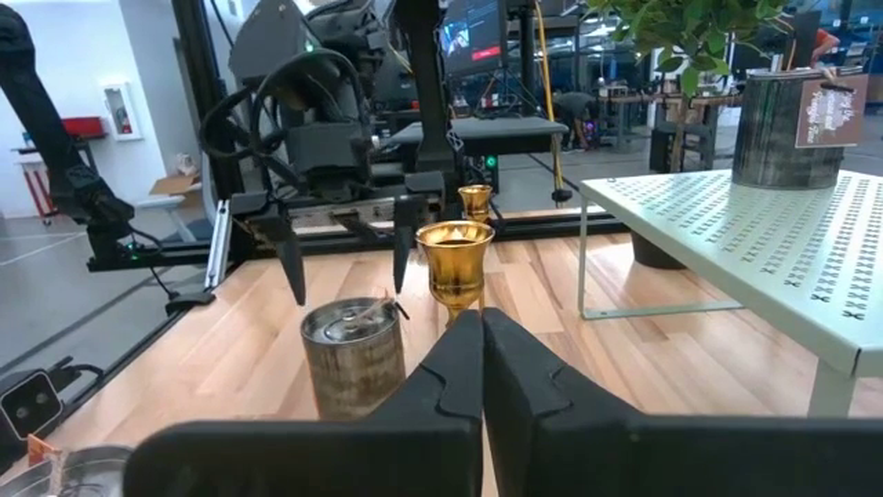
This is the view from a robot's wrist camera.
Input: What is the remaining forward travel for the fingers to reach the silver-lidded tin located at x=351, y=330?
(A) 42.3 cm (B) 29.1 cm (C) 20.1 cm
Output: C
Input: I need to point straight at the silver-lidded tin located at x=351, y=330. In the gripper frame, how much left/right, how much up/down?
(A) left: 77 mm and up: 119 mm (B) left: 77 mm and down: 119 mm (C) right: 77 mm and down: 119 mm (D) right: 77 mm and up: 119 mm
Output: B
